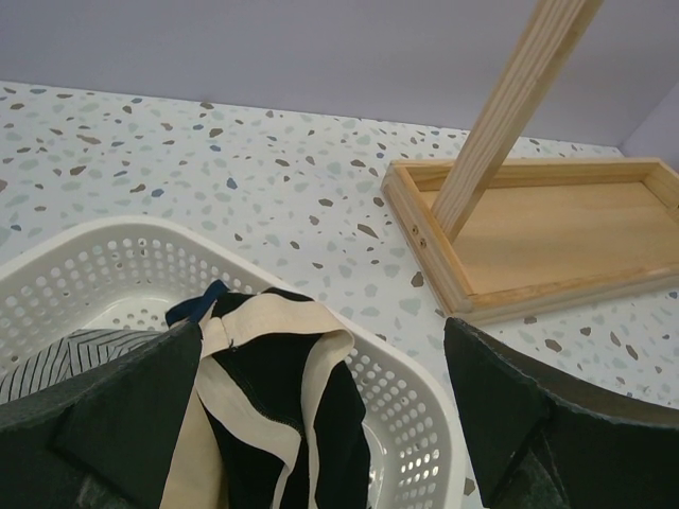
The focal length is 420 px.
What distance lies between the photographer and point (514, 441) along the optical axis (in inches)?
3.56

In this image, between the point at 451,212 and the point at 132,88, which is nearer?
the point at 451,212

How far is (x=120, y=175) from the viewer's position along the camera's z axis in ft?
1.620

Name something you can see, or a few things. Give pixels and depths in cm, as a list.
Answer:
- white basket (127, 235): 35.3 cm

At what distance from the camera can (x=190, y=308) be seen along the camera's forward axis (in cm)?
34.2

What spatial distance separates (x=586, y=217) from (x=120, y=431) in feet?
2.386

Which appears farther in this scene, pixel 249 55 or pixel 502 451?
pixel 249 55

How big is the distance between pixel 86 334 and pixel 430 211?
374 millimetres

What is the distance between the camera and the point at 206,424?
22.9 cm

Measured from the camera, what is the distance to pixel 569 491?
0.070 m

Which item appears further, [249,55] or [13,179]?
[249,55]

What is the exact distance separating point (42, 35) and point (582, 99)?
859mm

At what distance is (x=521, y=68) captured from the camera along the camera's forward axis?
35.3 cm

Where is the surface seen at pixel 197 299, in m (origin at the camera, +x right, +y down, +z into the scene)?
(-0.122, 0.034, 0.339)

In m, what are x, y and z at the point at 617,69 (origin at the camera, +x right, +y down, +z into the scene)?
(0.479, -0.332, 0.721)

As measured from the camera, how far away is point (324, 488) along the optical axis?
0.924 feet

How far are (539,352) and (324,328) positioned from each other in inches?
13.32

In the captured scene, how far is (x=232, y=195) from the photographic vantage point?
1.694ft
